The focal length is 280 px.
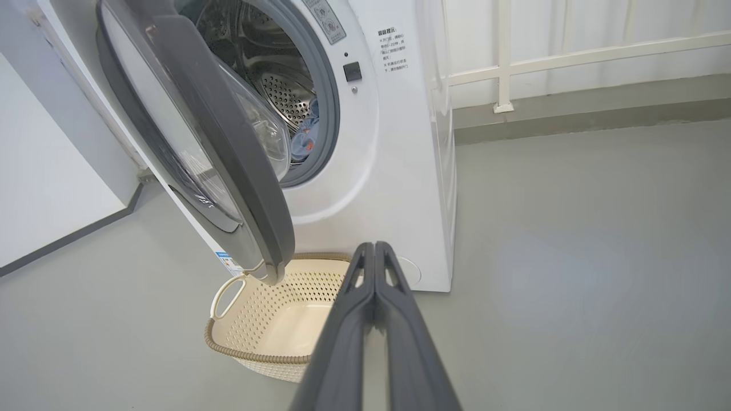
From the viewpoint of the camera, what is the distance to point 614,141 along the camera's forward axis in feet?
2.904

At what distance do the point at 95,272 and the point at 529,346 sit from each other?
145.2 cm

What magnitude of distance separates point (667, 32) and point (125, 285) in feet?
6.470

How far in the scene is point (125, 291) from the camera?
888 mm

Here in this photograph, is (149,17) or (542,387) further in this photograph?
(542,387)

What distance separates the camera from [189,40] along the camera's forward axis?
168 millimetres

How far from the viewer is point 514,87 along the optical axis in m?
1.077

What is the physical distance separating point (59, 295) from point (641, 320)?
5.563 feet

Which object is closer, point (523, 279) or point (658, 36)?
point (523, 279)

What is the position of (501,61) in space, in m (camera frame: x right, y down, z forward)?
(0.481, -0.498, 0.962)

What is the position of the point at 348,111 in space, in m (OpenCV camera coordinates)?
(-0.023, -0.134, 0.405)

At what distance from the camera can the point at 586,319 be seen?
0.465 m

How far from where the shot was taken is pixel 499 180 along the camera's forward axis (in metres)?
0.869

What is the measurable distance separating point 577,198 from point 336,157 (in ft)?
2.175

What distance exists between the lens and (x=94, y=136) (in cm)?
133.3

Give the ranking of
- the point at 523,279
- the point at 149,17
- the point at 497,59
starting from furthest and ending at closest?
the point at 497,59, the point at 523,279, the point at 149,17

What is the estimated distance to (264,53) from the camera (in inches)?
27.65

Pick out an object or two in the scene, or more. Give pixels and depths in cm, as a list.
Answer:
- drum (274, 91): 77.7 cm
